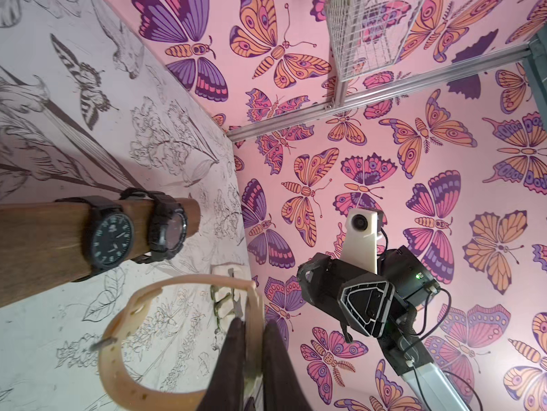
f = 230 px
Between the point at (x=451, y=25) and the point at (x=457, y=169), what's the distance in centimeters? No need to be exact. Best guess: 36 cm.
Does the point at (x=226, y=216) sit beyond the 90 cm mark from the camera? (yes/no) no
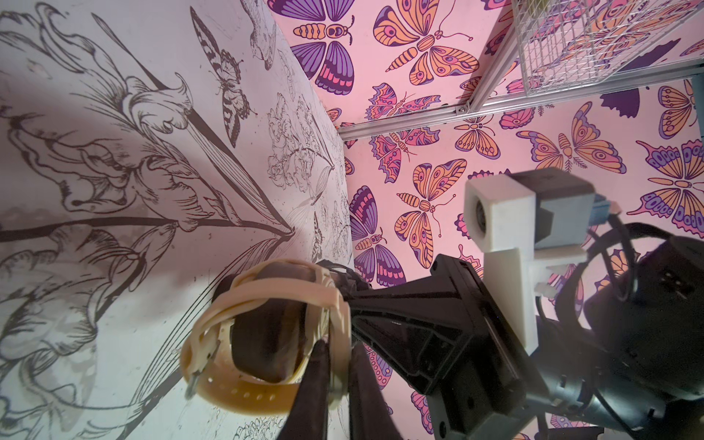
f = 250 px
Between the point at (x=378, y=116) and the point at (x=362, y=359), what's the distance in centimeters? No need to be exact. Best guess: 77 cm.
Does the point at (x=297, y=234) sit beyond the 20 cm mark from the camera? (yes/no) yes
